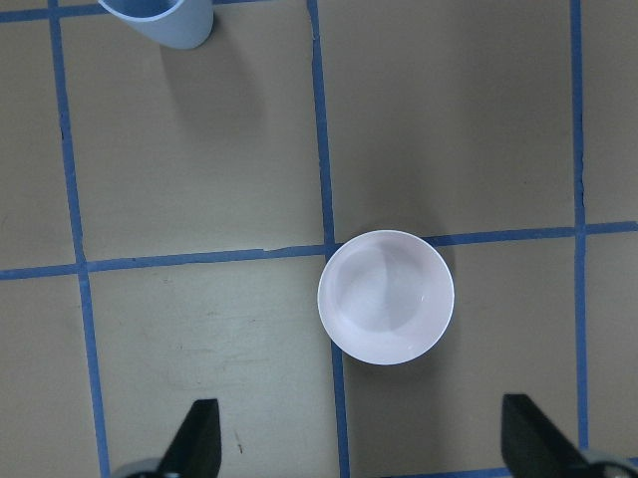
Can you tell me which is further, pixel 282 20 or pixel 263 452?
pixel 263 452

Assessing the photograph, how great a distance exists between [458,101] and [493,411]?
0.31m

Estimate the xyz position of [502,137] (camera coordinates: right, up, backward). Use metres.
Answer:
(0.172, 0.098, -0.438)

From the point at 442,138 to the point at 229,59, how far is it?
213mm

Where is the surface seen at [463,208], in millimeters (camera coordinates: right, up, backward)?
(135, 31, -443)

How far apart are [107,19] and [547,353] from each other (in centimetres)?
52.8

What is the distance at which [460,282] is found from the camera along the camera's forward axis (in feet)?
1.47

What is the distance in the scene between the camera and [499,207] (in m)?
0.44

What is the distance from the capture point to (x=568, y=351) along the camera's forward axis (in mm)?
454

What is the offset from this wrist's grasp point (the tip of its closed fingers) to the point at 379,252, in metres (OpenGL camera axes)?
(0.043, 0.046, -0.284)

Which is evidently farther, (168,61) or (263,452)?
(263,452)

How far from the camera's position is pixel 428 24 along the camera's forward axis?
42.9 cm

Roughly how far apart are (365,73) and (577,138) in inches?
8.29

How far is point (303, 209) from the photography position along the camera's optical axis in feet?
1.46

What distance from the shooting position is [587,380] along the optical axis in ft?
1.50

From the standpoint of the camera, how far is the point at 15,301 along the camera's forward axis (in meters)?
0.45

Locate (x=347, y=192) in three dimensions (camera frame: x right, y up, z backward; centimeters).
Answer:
(2.5, 4.6, -44.2)

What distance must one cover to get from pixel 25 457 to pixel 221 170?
351 mm

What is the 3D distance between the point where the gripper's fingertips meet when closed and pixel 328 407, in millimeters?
318

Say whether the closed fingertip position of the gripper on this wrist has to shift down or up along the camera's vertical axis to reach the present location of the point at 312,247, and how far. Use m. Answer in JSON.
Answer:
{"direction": "up", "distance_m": 0.051}

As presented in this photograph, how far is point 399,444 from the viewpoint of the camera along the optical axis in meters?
0.46

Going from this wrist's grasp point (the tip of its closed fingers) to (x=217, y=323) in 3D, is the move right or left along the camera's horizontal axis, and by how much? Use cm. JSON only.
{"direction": "left", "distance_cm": 11.4}

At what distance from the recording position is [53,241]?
17.52 inches

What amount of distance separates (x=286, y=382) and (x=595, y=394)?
307 mm
